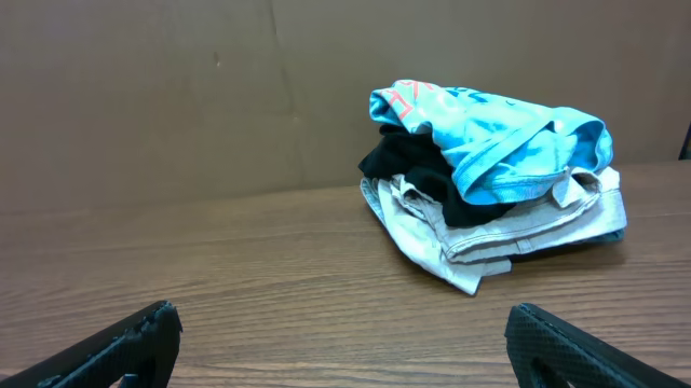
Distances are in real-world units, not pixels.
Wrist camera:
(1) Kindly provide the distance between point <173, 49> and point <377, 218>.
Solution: I get 410 mm.
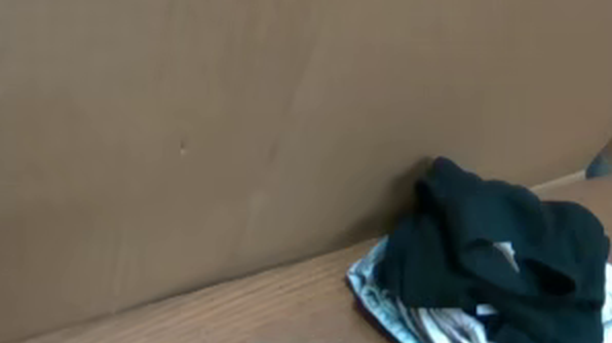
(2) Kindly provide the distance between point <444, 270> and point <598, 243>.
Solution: I get 185 mm.
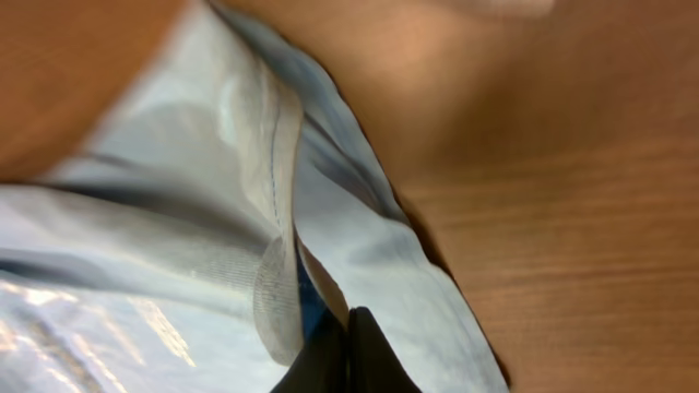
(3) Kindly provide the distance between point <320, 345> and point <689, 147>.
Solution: I get 199 mm.
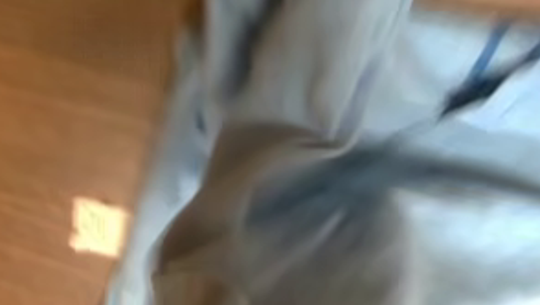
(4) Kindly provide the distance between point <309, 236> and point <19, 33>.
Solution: I get 135 mm.
